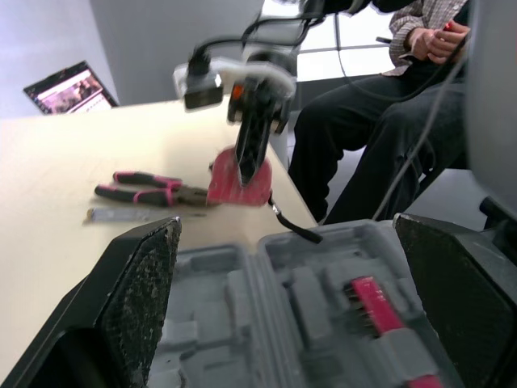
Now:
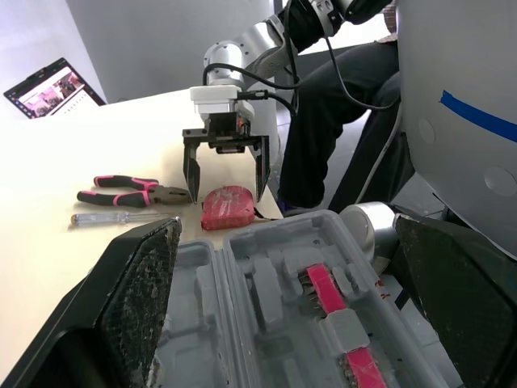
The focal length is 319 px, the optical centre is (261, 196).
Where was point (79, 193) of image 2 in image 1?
[97, 188]
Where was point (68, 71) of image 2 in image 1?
[88, 74]
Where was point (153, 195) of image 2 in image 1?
[176, 194]
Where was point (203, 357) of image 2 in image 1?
[240, 375]
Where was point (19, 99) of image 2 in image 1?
[38, 96]
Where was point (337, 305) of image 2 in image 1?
[393, 324]
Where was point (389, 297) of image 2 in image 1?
hidden
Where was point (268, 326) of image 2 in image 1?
[314, 344]
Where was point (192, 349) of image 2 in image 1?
[226, 364]
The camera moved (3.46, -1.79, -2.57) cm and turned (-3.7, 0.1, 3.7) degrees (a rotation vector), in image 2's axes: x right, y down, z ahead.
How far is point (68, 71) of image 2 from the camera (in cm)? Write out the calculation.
In image 1: (88, 74)
Lens distortion: small
With the camera's turn undone = (88, 74) rotated by (3.7, -0.1, -3.7) degrees = (74, 62)
Shift in y = 62 - 71 = -9 px, too small to triangulate
Depth by eye ≈ 91.4 cm
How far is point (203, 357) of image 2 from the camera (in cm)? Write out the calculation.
In image 1: (240, 375)
Lens distortion: small
With the camera's turn undone = (240, 375) rotated by (3.7, -0.1, -3.7) degrees = (251, 350)
Shift in x = 251 - 203 = 48 px
Pixels from centre = 251 - 261 = -10 px
Depth = (focal length × move right - pixels from centre × move ahead) / shift = (319 × 3.46 - (-10) × (-2.57)) / 48 = (1103.74 - 25.7) / 48 = 1078.04 / 48 = 22.5 cm
